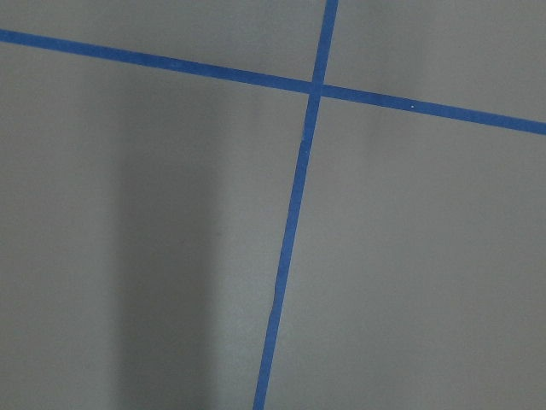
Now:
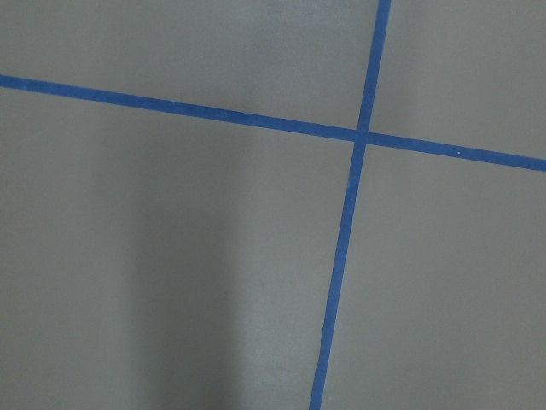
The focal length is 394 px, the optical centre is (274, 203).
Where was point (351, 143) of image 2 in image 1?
[307, 96]
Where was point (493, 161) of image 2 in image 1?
[445, 115]
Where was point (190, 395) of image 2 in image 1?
[150, 339]
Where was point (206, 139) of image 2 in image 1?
[161, 90]
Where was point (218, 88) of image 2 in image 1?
[173, 37]
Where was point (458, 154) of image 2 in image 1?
[411, 107]
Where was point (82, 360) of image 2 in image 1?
[44, 306]
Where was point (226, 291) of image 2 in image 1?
[183, 241]
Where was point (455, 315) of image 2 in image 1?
[405, 265]
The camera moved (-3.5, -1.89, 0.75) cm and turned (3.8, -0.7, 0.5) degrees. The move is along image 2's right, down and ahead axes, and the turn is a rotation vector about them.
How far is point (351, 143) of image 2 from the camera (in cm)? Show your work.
Match in image 1: (307, 96)
Lens distortion: small
Corrected for the turn = (307, 96) rotated by (-3.8, 0.7, -0.5) degrees = (310, 123)
Shift in x = 310 - 351 = -41 px
Pixels from centre = 310 - 274 = 36 px
Depth = (focal length * move right - pixels from centre * move ahead) / shift = (394 * (-3.5) - 36 * 0.75) / (-41) = (-1379 - 27) / (-41) = -1406 / (-41) = 34.3 cm
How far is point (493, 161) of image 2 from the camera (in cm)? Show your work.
Match in image 1: (445, 115)
Lens distortion: small
Corrected for the turn = (445, 115) rotated by (-3.8, 0.7, -0.5) degrees = (448, 140)
Shift in x = 448 - 493 = -45 px
Pixels from centre = 448 - 274 = 174 px
Depth = (focal length * move right - pixels from centre * move ahead) / shift = (394 * (-3.5) - 174 * 0.75) / (-45) = (-1379 - 130.5) / (-45) = -1509.5 / (-45) = 33.5 cm
